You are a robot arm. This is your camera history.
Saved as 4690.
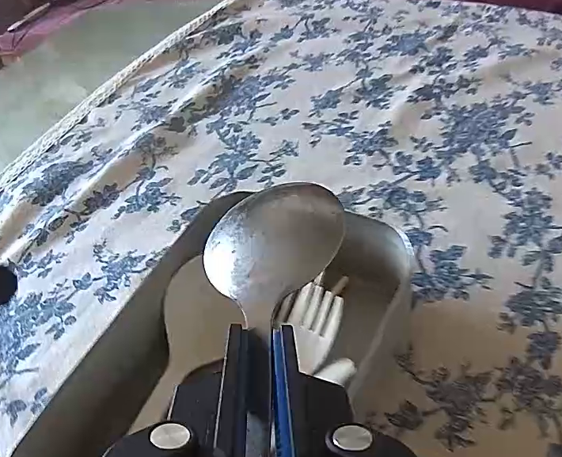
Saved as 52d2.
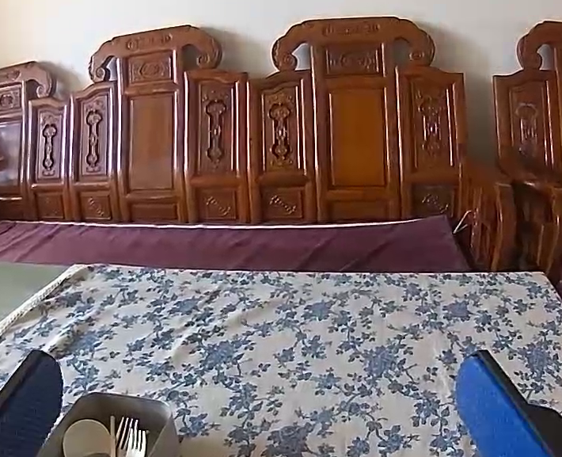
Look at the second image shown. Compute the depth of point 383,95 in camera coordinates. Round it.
149 cm
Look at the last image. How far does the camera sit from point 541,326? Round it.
69 cm
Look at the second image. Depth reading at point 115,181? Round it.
171 cm
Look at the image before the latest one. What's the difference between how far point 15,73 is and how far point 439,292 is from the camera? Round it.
45 cm
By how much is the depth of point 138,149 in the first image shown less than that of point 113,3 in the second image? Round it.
120 cm
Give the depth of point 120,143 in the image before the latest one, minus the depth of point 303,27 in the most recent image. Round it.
-104 cm
